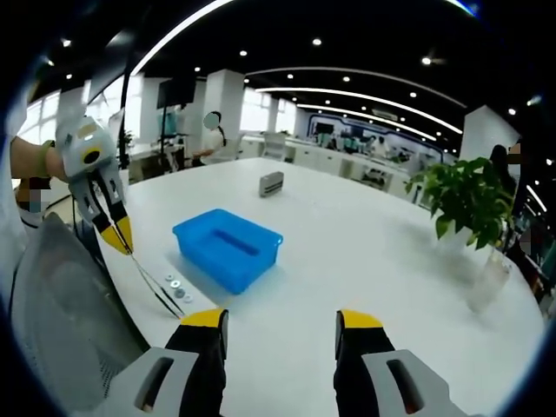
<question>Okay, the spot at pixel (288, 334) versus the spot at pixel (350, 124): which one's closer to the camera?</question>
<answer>the spot at pixel (288, 334)</answer>
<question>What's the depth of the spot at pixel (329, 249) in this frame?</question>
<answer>1.3 feet</answer>
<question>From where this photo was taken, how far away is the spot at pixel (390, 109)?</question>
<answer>12.5 feet</answer>
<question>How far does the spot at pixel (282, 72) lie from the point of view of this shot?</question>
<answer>11.3 feet</answer>
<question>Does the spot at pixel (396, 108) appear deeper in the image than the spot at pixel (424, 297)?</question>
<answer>yep</answer>
